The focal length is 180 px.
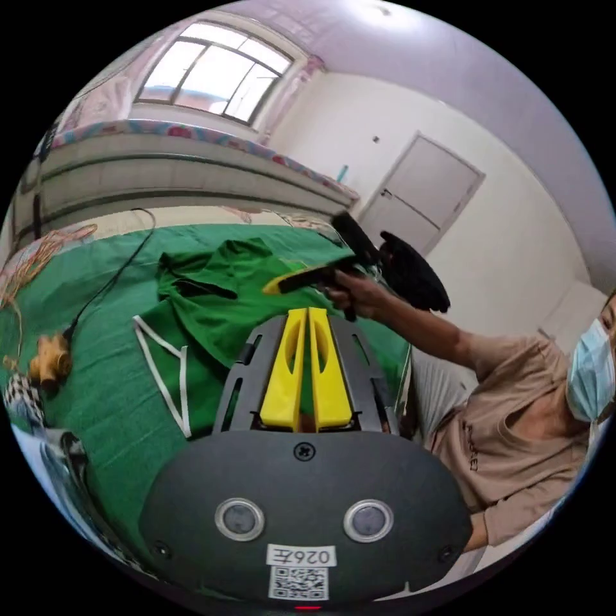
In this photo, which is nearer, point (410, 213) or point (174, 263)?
point (174, 263)

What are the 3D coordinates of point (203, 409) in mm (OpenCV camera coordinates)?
(-168, 149, 226)

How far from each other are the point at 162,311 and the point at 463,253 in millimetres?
3369

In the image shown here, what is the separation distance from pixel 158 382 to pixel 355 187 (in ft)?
11.631

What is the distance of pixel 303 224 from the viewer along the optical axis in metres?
1.171

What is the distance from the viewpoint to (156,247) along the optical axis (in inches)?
15.11

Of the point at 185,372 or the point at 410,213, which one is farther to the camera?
the point at 410,213

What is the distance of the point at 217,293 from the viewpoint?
375mm

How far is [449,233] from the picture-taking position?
216.9 cm

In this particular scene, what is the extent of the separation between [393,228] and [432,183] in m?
1.045

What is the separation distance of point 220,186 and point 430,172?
9.869 ft

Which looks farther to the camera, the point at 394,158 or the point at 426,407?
the point at 394,158

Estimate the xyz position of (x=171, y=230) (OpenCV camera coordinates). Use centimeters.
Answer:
(-47.1, -27.8, 45.8)

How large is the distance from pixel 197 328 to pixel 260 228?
0.626m

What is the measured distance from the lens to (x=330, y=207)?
2499 mm

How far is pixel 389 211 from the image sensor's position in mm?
2583

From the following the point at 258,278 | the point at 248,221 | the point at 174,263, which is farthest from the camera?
the point at 248,221

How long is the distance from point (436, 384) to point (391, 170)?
324.4 centimetres

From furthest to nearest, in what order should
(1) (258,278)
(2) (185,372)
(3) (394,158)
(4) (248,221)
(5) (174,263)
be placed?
1. (3) (394,158)
2. (4) (248,221)
3. (1) (258,278)
4. (5) (174,263)
5. (2) (185,372)

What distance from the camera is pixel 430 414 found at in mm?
554

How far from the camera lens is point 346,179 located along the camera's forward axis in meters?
2.710

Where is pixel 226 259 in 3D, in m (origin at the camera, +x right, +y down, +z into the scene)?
(-0.263, -0.164, 0.503)

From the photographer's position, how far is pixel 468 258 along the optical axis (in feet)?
6.948
